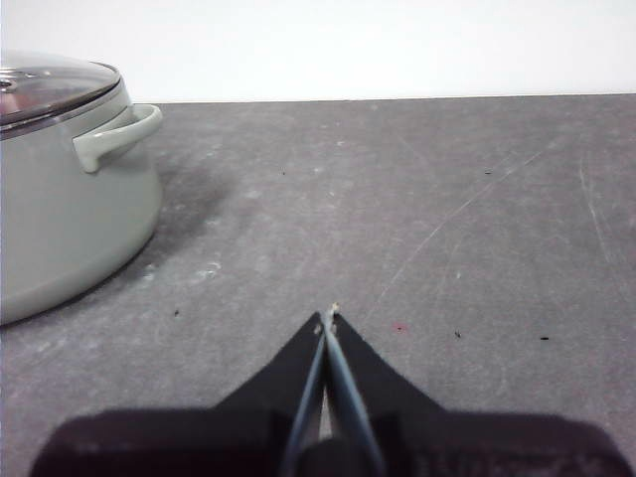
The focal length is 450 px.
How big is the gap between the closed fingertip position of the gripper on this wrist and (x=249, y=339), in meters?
0.178

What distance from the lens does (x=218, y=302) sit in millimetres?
333

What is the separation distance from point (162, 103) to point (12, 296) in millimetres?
574

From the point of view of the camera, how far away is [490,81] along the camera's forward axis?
28.12 inches

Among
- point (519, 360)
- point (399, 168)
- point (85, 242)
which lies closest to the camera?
point (519, 360)

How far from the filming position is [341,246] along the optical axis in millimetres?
386

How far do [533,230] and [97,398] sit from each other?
351 millimetres

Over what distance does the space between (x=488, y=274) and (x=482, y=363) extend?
8.9cm

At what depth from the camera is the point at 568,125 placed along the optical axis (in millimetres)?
591

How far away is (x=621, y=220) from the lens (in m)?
0.393

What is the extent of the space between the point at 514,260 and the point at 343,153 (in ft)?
0.892

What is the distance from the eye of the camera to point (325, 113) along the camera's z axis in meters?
0.696

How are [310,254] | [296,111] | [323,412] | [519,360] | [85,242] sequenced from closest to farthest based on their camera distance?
[323,412] → [519,360] → [85,242] → [310,254] → [296,111]

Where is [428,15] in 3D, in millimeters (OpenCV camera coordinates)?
(154, -331, 673)

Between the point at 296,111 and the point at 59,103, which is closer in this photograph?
the point at 59,103

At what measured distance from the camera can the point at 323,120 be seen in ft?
2.194

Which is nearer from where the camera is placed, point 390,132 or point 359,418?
point 359,418

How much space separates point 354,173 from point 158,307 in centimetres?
26.8

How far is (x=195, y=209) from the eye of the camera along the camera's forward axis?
45.9cm

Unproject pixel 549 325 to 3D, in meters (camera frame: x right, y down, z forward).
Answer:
(0.145, 0.058, 0.293)

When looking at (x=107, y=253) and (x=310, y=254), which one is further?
(x=310, y=254)

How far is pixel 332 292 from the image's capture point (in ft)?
1.098

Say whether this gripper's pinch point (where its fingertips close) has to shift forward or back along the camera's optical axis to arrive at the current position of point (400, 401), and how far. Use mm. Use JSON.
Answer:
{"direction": "back", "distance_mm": 52}

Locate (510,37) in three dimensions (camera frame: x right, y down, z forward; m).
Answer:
(0.276, -0.299, 0.674)

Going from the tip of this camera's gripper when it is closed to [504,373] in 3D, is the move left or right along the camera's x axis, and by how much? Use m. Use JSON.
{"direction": "right", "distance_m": 0.105}

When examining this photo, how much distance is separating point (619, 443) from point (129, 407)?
262 mm

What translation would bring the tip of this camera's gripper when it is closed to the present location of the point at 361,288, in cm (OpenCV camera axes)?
(2.7, 1.3, 20.4)
